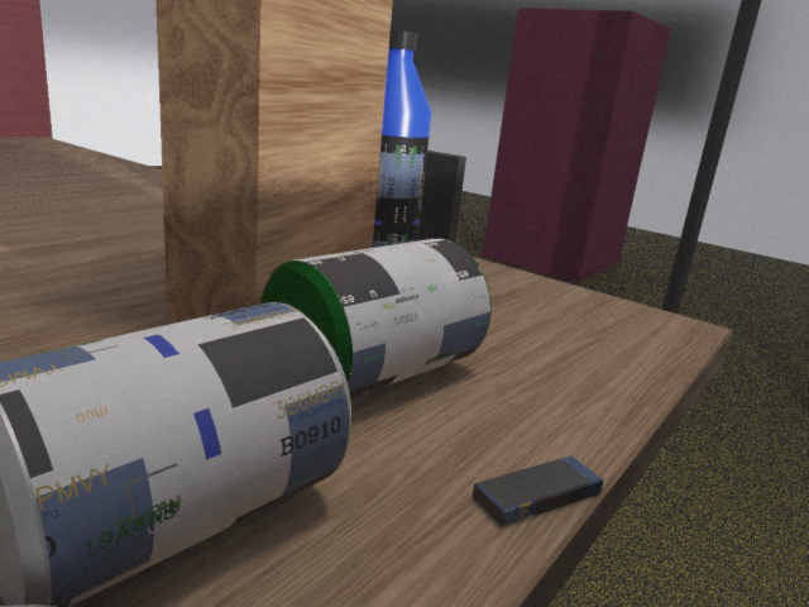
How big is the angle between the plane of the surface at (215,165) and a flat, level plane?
around 90°
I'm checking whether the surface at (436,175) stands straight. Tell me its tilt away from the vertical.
around 0°
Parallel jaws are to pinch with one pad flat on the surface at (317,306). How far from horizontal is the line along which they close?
around 0°
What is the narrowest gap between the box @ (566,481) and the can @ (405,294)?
around 0.07 m
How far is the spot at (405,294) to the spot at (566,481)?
around 0.11 m
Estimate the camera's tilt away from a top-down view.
around 70°
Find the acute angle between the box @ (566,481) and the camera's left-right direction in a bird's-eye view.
around 29°
